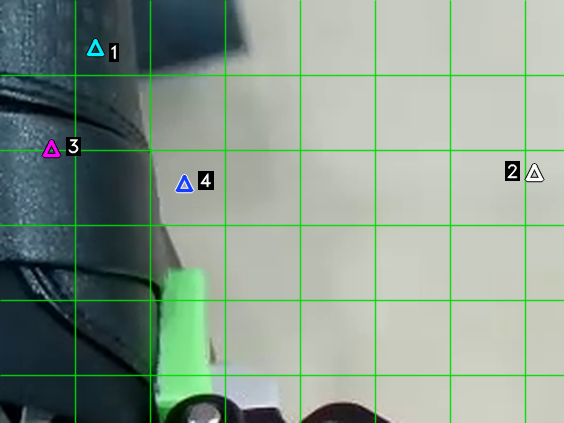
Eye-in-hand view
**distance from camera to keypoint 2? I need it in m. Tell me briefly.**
Estimated at 0.378 metres.

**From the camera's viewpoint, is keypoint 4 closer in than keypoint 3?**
No

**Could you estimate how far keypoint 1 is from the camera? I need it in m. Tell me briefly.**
Estimated at 0.117 metres.

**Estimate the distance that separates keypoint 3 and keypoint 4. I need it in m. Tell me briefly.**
About 0.247 metres.

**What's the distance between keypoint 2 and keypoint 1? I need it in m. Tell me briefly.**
My estimate is 0.302 metres.

